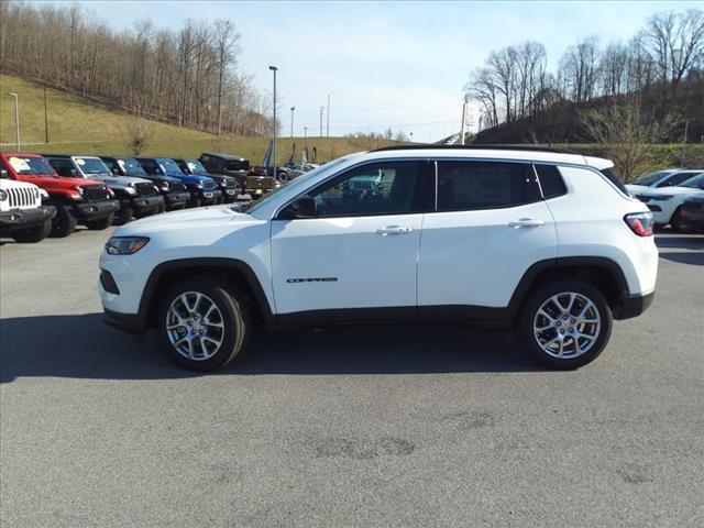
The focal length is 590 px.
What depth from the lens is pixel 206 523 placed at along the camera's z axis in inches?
113

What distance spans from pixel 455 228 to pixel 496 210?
15.1 inches

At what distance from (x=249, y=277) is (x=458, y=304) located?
1.70 metres

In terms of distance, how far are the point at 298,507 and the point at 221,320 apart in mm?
2125

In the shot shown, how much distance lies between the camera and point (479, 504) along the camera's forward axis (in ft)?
9.83

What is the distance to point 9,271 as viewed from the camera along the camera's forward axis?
31.7 feet

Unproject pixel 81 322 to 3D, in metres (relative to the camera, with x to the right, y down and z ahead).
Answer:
(-2.96, 0.65, 6.52)

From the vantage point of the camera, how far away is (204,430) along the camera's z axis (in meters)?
3.89

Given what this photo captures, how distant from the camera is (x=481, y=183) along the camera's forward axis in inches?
193

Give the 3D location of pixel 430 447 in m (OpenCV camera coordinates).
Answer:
(0.48, 1.11, 3.62)

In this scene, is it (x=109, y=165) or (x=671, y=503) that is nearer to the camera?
(x=671, y=503)

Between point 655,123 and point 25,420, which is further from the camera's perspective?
point 655,123

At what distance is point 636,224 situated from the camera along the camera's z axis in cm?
489

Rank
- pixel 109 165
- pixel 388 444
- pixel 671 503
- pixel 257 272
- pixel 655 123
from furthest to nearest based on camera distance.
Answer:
pixel 655 123 → pixel 109 165 → pixel 257 272 → pixel 388 444 → pixel 671 503

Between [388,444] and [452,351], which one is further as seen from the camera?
[452,351]

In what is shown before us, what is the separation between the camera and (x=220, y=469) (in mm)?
3396

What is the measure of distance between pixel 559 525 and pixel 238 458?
5.91 ft

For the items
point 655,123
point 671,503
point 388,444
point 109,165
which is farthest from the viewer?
point 655,123

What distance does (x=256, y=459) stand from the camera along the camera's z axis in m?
3.50

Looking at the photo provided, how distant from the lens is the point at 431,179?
191 inches

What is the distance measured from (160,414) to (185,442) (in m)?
0.52

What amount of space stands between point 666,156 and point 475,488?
123 ft

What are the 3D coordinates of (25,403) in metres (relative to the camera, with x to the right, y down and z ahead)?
(-2.38, 1.02, 4.34)
